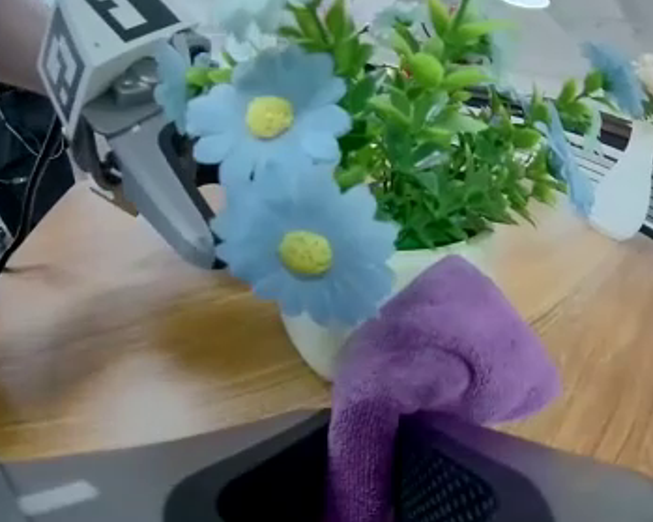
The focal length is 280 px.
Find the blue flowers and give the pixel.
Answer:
[296,199]

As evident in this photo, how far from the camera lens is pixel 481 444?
6.5 centimetres

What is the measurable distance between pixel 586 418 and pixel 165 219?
25.7 cm

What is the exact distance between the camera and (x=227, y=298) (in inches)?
7.79

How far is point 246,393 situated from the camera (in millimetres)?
136

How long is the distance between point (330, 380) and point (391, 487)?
6.5cm

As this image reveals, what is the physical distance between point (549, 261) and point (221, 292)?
33.5 centimetres

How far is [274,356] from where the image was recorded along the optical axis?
0.517 feet

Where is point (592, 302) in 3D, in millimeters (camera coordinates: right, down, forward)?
(253, 38, 200)

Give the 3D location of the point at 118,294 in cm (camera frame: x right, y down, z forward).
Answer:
(-15.9, 2.4, 19.5)

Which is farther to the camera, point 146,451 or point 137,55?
point 137,55

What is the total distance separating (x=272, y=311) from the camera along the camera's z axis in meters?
0.189

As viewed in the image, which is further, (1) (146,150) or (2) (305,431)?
(1) (146,150)

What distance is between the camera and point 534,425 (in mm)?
113

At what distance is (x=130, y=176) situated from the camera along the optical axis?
134 millimetres

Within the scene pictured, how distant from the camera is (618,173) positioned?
314 millimetres

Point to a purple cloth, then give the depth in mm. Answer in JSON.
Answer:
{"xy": [406, 406], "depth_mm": 90}

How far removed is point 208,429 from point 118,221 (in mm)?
287

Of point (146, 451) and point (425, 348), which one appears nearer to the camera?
point (146, 451)
